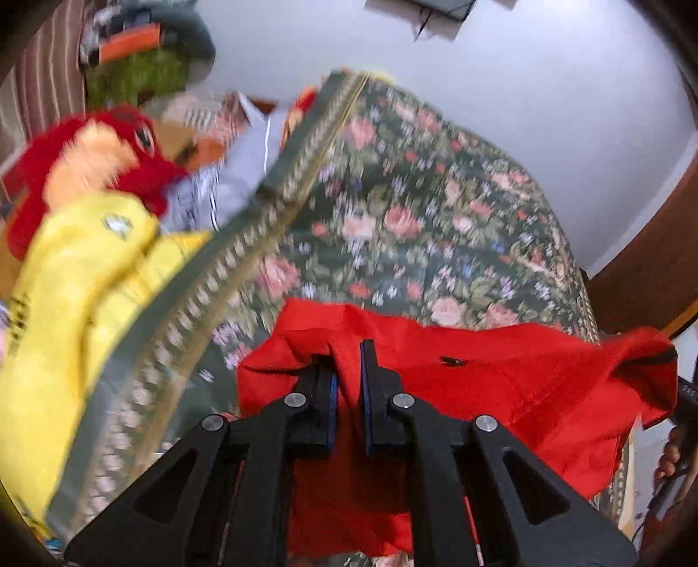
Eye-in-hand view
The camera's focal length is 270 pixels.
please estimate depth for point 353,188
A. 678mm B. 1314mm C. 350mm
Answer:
C. 350mm
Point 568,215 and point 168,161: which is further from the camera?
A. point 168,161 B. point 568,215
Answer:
B. point 568,215
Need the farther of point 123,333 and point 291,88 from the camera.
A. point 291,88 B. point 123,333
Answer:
A. point 291,88
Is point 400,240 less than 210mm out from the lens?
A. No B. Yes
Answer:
A. No
